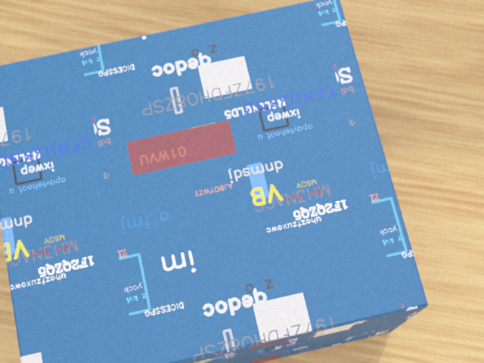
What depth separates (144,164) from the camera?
284 millimetres

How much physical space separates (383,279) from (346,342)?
7.9cm

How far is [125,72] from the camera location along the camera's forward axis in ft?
0.964

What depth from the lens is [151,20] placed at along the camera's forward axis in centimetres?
38.5

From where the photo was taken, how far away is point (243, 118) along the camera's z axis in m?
0.289

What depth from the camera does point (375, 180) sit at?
0.925 feet

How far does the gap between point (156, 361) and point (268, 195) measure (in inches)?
2.55

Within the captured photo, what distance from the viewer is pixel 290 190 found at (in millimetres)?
281

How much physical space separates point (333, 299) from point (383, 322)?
3.1 cm

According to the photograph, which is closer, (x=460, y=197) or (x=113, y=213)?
(x=113, y=213)

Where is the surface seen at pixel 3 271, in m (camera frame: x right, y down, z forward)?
(-0.100, 0.038, 0.353)

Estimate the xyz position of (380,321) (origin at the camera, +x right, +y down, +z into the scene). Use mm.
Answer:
(47, 48, 287)

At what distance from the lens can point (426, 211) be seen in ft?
1.177

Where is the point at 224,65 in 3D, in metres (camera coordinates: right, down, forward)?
(-0.006, -0.040, 0.294)

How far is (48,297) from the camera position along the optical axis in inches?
10.69

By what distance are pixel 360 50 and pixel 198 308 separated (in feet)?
0.536

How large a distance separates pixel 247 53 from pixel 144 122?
0.044 metres

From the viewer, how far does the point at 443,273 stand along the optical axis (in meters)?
0.351

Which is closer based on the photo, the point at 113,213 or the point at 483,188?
the point at 113,213

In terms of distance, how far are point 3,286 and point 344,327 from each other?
15.1 cm
